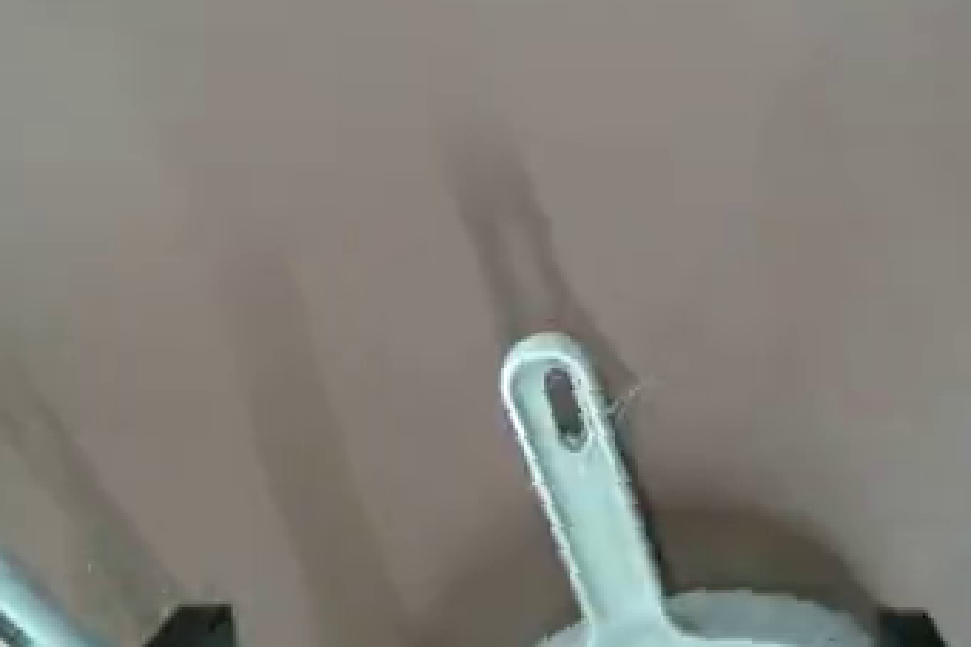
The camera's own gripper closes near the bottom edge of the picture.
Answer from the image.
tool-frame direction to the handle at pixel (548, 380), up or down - down
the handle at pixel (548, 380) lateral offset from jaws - 2.4 cm to the left
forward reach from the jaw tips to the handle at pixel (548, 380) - 27.5 cm
